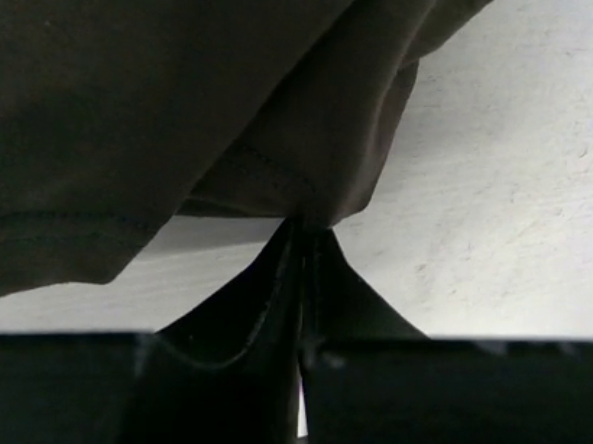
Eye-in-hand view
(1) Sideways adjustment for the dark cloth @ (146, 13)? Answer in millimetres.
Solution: My estimate is 23 millimetres left.
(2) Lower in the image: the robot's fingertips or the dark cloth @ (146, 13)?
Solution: The robot's fingertips are lower in the image.
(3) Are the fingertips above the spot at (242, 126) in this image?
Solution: No.
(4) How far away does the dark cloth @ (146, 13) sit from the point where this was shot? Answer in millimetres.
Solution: Roughly 89 millimetres.
